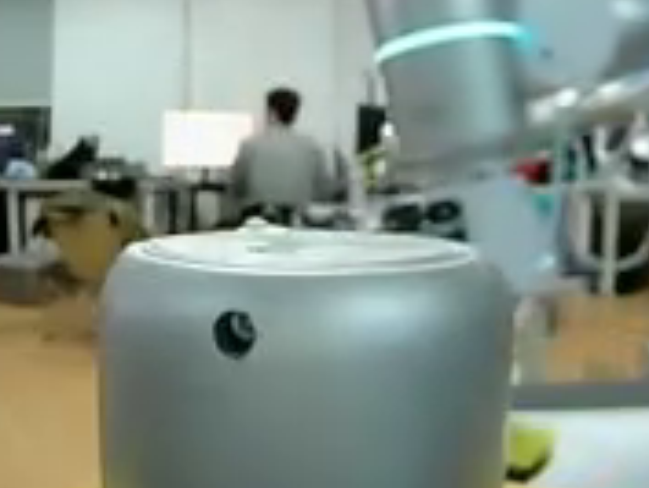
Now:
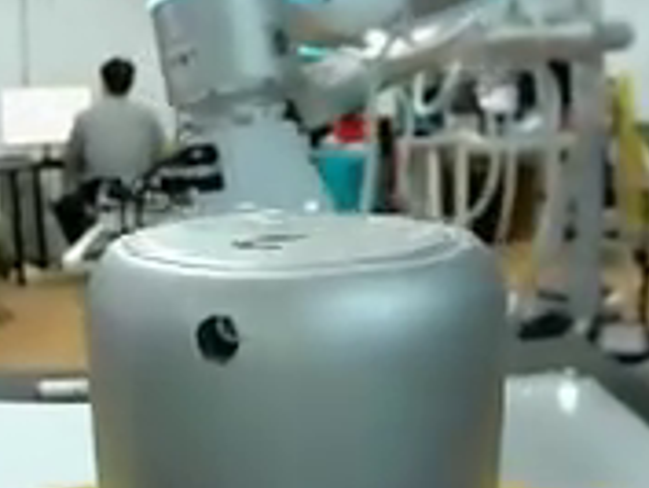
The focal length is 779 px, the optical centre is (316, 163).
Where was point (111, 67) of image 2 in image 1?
[277, 96]
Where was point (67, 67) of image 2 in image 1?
[231, 93]
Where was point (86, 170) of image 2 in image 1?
[248, 195]
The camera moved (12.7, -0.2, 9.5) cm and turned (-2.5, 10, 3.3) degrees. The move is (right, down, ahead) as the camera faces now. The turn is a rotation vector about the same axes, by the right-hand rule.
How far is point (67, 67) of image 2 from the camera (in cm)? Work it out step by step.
In image 1: (231, 93)
Lens distortion: too large to triangulate
Depth ≈ 484.9 cm
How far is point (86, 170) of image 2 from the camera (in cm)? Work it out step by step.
In image 1: (248, 195)
Lens distortion: too large to triangulate
Depth ≈ 400.7 cm
